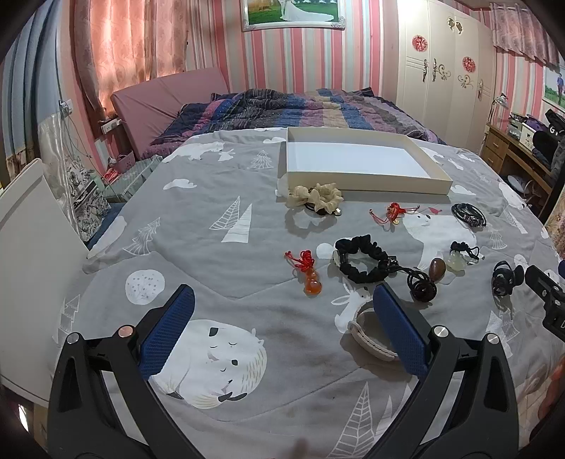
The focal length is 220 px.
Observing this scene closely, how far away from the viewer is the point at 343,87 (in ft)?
8.131

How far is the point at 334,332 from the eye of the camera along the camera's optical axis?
18.5cm

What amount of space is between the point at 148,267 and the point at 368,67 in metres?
3.225

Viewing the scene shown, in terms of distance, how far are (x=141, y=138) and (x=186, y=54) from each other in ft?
4.497

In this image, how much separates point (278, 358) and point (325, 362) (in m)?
0.042

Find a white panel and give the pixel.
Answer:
[32,254]

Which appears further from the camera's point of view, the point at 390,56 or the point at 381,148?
the point at 390,56

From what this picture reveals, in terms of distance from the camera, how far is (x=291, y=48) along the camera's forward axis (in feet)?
7.155

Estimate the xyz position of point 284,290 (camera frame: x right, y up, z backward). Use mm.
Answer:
(2, -69, -223)

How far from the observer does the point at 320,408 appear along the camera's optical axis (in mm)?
131

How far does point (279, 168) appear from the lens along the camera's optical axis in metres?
0.411

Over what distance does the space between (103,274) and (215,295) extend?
0.185m

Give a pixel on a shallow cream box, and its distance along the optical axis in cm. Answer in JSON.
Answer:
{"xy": [360, 184], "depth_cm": 34.2}

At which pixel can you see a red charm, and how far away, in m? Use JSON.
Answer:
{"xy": [394, 210], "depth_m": 0.293}

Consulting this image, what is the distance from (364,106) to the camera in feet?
5.676

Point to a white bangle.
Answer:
[371, 339]

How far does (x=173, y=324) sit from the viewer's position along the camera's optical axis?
82mm

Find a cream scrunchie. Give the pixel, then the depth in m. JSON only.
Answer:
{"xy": [316, 196], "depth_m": 0.284}

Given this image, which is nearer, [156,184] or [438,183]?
[438,183]

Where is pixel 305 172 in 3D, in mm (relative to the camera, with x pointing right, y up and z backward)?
(37, 82, -333)

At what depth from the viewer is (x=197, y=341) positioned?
0.179 metres

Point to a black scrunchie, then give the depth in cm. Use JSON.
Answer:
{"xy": [360, 260], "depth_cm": 24.8}

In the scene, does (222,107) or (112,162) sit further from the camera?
(222,107)
